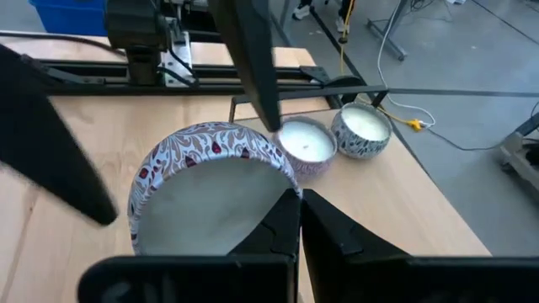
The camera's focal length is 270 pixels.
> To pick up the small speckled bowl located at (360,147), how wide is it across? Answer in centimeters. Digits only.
6
